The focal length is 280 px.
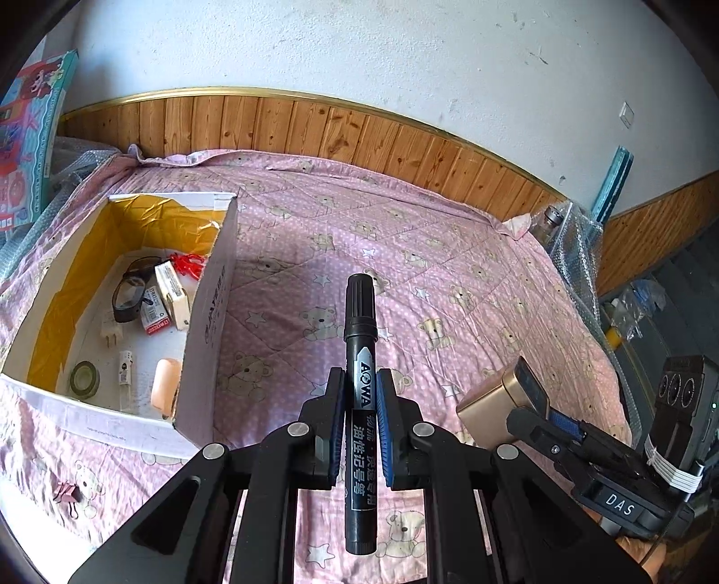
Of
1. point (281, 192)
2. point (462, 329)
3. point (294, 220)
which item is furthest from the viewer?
point (281, 192)

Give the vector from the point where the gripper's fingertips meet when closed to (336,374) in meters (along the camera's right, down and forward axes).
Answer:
(-0.009, -0.005, -0.016)

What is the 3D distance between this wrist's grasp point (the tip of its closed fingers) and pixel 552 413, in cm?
16.0

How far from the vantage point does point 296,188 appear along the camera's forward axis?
0.61 m

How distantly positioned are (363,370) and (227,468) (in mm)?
70

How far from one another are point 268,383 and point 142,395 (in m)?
0.16

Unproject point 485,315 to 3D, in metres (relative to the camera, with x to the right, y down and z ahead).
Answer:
(0.241, 0.021, 0.487)

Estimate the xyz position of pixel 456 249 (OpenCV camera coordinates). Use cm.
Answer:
(23.3, -13.1, 62.4)

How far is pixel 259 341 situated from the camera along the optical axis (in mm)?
326

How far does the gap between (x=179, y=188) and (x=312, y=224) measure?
0.33 meters

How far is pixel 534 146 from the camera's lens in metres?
0.63

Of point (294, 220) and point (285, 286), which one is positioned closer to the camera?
point (285, 286)

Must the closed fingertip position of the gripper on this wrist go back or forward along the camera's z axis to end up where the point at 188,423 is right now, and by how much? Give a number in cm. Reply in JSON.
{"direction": "forward", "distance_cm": 2.6}

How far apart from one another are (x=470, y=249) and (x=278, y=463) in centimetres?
69.0

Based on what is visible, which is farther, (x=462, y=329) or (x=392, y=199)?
(x=392, y=199)

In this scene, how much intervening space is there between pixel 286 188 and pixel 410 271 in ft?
1.16

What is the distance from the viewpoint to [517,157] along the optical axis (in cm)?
66.4

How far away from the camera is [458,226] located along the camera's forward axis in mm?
724

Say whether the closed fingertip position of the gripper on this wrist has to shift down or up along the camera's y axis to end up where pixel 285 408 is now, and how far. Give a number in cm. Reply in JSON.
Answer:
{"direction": "down", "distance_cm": 7.8}

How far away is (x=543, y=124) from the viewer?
0.57 metres

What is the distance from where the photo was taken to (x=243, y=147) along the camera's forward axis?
1.948 ft

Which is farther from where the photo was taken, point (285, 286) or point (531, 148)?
point (531, 148)

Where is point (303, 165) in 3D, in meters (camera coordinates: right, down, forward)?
(-0.144, -0.361, 0.639)

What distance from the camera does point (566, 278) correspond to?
29.98 inches

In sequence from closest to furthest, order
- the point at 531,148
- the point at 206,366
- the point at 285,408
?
the point at 206,366 → the point at 285,408 → the point at 531,148

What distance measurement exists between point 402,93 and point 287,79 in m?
0.28

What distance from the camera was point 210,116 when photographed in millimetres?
508
